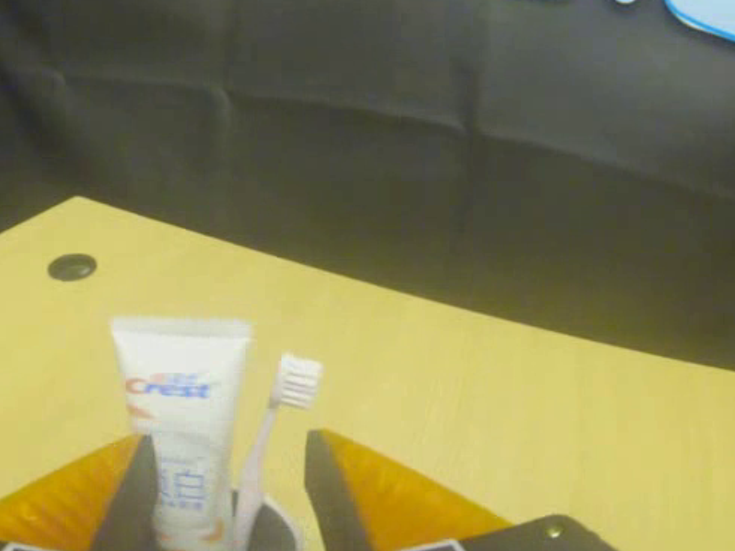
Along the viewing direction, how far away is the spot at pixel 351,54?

Close to 487 millimetres.

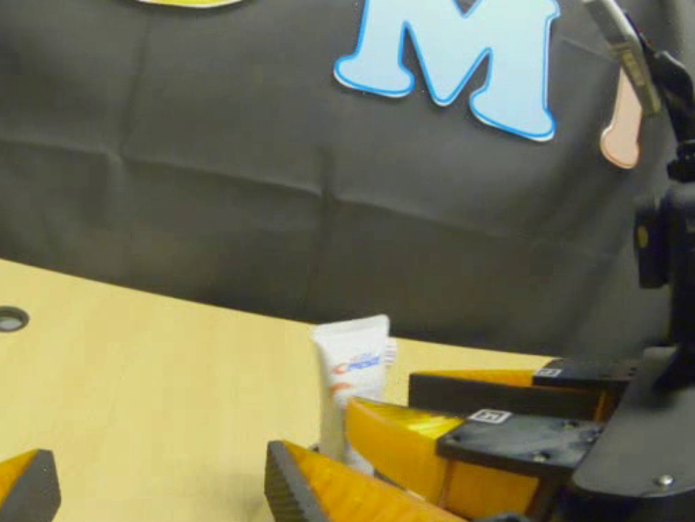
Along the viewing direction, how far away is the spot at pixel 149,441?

Close to 340 millimetres.

